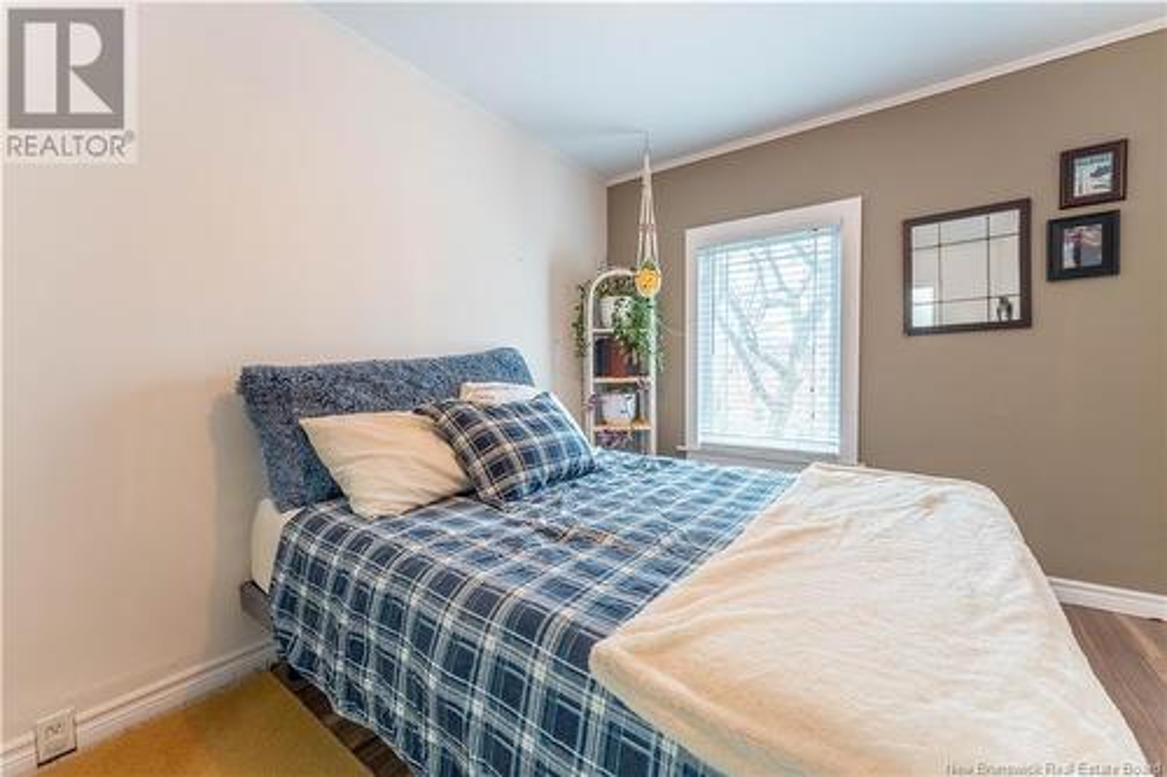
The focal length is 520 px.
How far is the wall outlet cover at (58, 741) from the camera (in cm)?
140.5
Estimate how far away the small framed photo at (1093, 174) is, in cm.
209.4
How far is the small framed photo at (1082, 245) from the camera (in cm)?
211.9
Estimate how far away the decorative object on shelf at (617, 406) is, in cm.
299.6
